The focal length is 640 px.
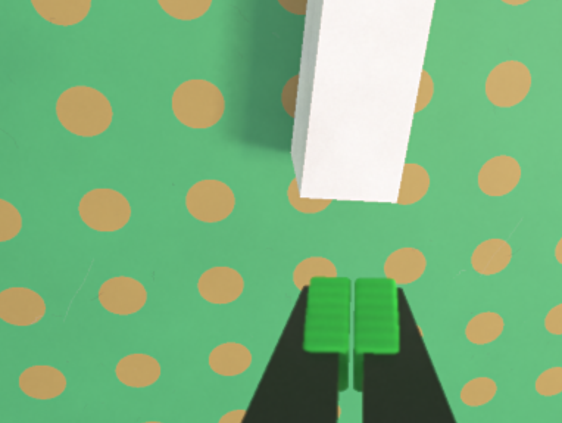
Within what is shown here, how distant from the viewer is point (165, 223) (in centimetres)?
27.4

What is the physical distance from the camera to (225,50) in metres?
0.242

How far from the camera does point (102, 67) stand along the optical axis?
0.796 ft

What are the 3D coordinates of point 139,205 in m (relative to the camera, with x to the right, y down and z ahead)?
(-0.057, -0.003, 0.269)

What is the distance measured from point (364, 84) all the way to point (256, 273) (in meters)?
0.112

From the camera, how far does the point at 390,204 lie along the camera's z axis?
27.7 centimetres

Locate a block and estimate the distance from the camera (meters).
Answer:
[361, 68], 0.207 meters

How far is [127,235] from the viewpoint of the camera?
0.903 feet

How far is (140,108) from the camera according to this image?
0.251 m

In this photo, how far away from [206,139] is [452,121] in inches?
3.96

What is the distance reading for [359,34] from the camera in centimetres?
20.2

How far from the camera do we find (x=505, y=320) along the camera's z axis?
31.2 centimetres

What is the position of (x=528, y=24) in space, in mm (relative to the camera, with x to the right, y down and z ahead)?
(98, -74, 244)
